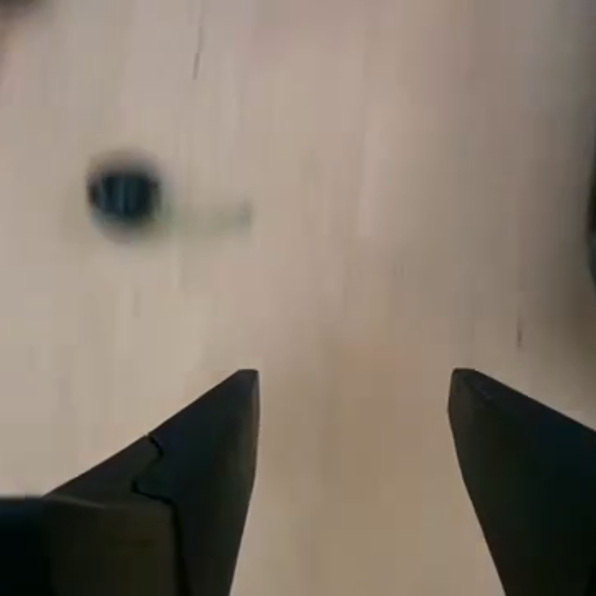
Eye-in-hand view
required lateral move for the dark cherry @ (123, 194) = Left
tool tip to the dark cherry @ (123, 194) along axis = 3.1 in
